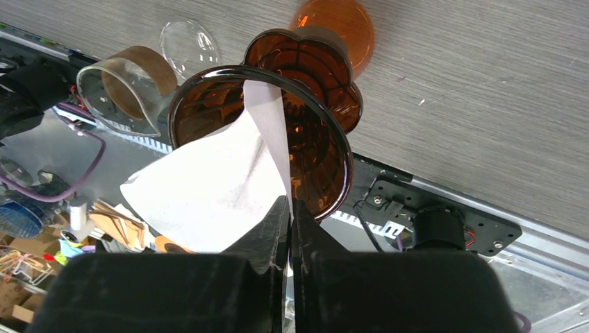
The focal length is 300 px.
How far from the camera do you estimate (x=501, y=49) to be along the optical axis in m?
0.274

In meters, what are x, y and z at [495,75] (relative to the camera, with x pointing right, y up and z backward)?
(0.194, 0.089, -0.289)

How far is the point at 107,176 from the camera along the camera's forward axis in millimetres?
621

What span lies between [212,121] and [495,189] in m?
0.354

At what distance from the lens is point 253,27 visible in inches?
12.98

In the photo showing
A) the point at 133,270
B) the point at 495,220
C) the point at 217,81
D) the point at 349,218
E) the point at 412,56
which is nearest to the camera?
the point at 133,270

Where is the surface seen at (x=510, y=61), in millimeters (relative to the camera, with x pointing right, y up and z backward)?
(201, 99, -278)

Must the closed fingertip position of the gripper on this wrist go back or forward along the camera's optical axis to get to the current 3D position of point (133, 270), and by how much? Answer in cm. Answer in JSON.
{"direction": "back", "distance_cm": 11.7}

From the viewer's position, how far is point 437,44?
0.287 m

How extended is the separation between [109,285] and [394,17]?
317mm

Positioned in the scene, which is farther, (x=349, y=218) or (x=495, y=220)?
(x=349, y=218)

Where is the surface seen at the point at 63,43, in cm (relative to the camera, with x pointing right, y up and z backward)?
(-33.4, 17.9, -42.7)

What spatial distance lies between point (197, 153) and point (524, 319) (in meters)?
0.625

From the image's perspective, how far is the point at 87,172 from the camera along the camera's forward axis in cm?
41.2

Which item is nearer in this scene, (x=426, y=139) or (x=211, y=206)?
(x=211, y=206)

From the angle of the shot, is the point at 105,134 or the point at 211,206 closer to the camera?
the point at 211,206

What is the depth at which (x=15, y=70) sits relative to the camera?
415mm

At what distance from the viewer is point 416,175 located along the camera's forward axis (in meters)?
0.391

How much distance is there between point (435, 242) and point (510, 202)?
114mm

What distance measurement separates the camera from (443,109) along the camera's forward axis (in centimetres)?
32.6

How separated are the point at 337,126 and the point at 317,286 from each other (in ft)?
0.352

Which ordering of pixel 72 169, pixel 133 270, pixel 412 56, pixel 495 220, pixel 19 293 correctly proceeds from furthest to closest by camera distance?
1. pixel 19 293
2. pixel 72 169
3. pixel 495 220
4. pixel 412 56
5. pixel 133 270

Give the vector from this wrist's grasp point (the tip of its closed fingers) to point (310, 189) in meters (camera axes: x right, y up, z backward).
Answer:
(0.012, 0.003, -0.033)

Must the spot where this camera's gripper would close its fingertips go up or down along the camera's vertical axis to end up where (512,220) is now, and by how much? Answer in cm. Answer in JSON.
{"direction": "down", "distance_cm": 5.4}

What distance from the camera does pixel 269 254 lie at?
75 mm

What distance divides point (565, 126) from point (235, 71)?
0.342 meters

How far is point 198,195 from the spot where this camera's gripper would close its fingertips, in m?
0.051
